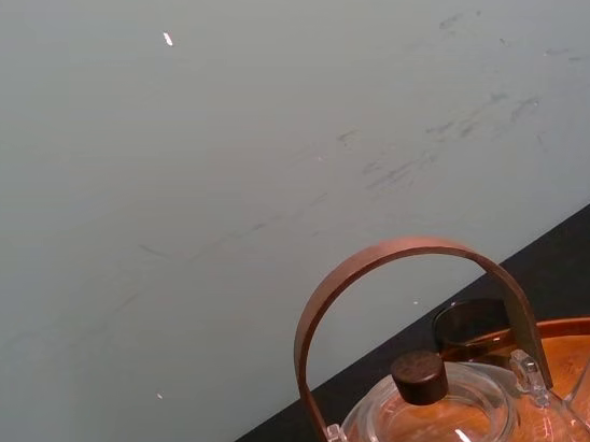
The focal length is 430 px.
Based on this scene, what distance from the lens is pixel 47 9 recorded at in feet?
1.049

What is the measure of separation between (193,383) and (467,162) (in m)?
0.375

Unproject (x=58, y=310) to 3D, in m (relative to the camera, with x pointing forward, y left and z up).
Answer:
(0.359, 0.204, -0.077)

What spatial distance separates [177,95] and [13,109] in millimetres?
126

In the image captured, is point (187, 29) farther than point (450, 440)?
Yes

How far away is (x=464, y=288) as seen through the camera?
1.640ft

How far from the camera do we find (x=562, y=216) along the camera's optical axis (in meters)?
0.548

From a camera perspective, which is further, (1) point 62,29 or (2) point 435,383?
(1) point 62,29

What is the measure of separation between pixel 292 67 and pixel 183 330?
26.6 centimetres

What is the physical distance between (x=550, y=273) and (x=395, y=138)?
0.215 meters

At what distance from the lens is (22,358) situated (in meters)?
0.355

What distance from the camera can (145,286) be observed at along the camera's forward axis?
0.380 metres

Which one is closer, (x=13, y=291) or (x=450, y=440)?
(x=450, y=440)

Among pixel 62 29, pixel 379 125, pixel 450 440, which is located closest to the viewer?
pixel 450 440

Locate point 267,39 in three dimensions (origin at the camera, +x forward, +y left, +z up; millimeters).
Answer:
(380, 25, 161)

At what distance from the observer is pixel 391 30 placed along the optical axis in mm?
421

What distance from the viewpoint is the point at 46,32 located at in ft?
1.056

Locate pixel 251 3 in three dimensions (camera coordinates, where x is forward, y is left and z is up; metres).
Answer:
(0.369, 0.038, 0.188)

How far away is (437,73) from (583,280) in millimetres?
248

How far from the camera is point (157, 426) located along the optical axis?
40.7 cm

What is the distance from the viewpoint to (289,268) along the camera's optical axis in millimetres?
425

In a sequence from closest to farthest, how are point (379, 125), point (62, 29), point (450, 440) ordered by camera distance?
point (450, 440) < point (62, 29) < point (379, 125)

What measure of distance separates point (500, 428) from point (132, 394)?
324mm
